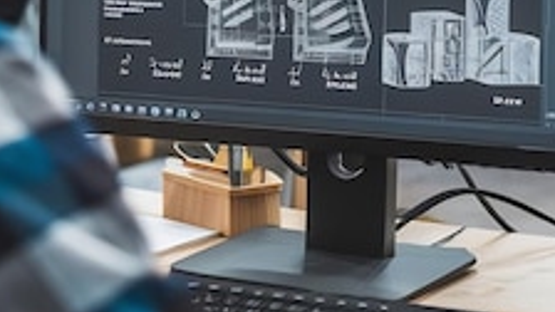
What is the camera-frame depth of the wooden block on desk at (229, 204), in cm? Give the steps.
Opposite edges: (161, 197), (280, 206)
Physical span parallel to the image plane ≈ 12.2 cm
Apparent span = √((280 − 161)² + (206 − 197)²) = 119 px
Focal length ≈ 1560 px
Depth = focal length × physical span / apparent span = 1560 × 12.2 / 119 = 159.9 cm
